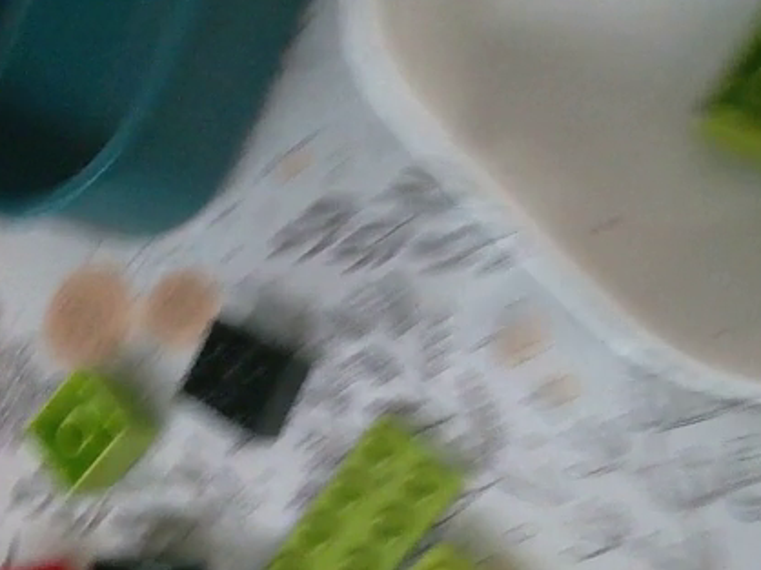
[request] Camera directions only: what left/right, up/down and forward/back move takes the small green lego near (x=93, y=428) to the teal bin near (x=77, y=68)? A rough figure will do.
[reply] Left 23 mm / up 142 mm / forward 49 mm
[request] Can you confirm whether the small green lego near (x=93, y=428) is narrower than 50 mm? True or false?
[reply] True
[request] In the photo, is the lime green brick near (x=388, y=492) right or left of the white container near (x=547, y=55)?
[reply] Left
